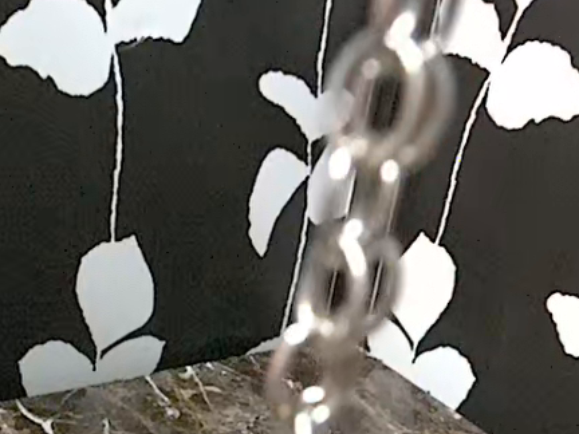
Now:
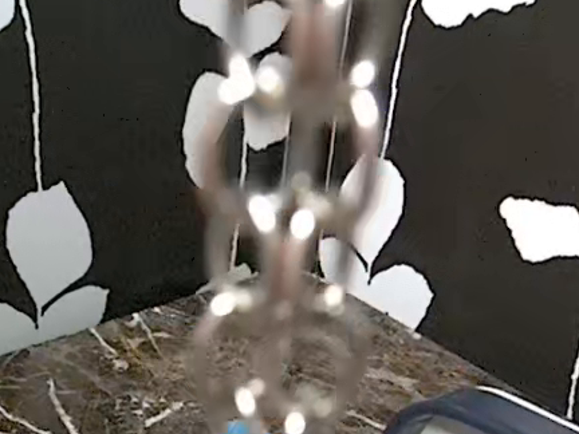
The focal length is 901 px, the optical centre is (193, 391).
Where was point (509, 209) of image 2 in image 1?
[556, 304]
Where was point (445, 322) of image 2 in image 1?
[486, 405]
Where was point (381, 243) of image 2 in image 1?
[428, 324]
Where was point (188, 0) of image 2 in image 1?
[267, 81]
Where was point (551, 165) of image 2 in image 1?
out of view
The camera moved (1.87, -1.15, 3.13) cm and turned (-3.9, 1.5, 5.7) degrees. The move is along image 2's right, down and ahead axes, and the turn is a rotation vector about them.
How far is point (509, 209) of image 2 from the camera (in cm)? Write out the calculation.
Match in image 1: (556, 304)
Lens distortion: small, but non-square pixels can throw off triangulation
Depth: about 68.9 cm
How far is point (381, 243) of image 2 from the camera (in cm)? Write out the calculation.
Match in image 1: (428, 324)
Lens distortion: small, but non-square pixels can throw off triangulation
Depth: about 80.5 cm
